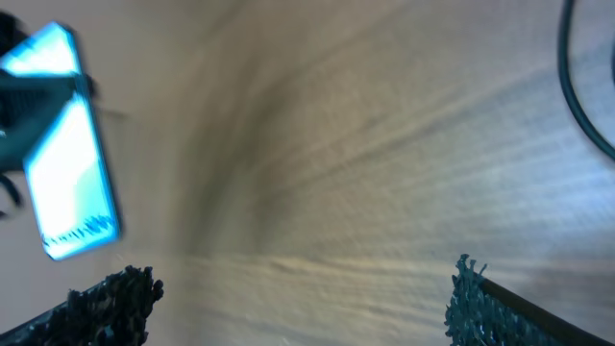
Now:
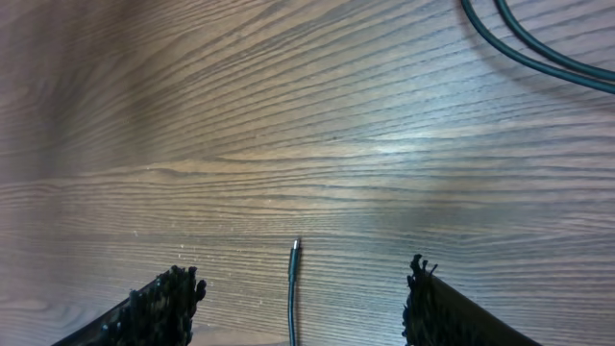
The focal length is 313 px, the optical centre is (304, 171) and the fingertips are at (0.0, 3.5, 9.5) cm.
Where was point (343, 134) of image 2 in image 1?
[442, 250]
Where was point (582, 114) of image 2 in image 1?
out of view
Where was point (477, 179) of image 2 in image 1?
out of view
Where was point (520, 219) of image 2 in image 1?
out of view
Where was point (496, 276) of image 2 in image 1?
out of view
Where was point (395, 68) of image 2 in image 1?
[498, 182]
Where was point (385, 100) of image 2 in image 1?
[489, 219]
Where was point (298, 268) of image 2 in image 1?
out of view
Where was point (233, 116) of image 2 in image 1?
[334, 221]
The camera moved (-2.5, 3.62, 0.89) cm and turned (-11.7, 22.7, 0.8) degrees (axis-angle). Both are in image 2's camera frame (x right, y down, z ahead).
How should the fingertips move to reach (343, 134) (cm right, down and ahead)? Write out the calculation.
Same point in image 1: (442, 250)
Lens distortion: small
Corrected for the turn = (442, 250) rotated by (11.7, -22.7, -0.8) degrees = (308, 179)
Parallax in y = 179 - 134 = 45 px
Pixels from centre = 179 - 171 = 8 px
Depth = (focal length * move down - pixels from centre * move ahead) / parallax = (313 * 3.62 - 8 * 0.89) / 45 = (1133.06 - 7.12) / 45 = 1125.94 / 45 = 25.0 cm
Right of the camera = (x - centre x) * depth / focal length = (343 - 304) * 25.0 / 313 = 3.1 cm
Down from the camera = (y - centre y) * depth / focal length = (134 - 171) * 25.0 / 313 = -3.0 cm
From the fingertips = (right, down, depth) - fingertips = (3.1, -3.0, 25.0) - (0.0, 3.5, 9.5) = (3.1, -6.5, 15.5) cm
If I closed now, would that point be between the fingertips? no
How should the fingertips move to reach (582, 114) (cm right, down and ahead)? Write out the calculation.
Same point in image 1: out of view, so can't triangulate
Depth by eye: about 18.4 cm
Right of the camera: about 16.6 cm
Down from the camera: about -3.4 cm
From the fingertips = (right, down, depth) - fingertips = (16.6, -3.4, 18.4) - (0.0, 3.5, 9.5) = (16.6, -6.9, 8.9) cm
If I closed now, would that point be between the fingertips? no
